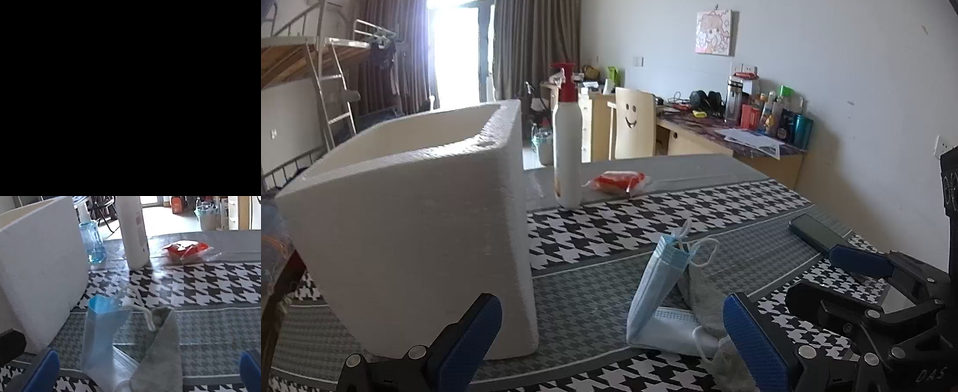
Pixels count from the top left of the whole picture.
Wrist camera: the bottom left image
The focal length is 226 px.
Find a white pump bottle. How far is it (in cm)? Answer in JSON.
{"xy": [132, 221], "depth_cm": 36.9}
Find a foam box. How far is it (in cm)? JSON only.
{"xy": [20, 271], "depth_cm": 22.2}
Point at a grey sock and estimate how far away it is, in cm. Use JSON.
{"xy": [149, 390], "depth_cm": 18.2}
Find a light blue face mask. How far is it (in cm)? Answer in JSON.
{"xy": [101, 341], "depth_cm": 21.8}
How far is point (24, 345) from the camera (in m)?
0.128
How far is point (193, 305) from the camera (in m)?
0.304
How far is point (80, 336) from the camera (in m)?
0.285
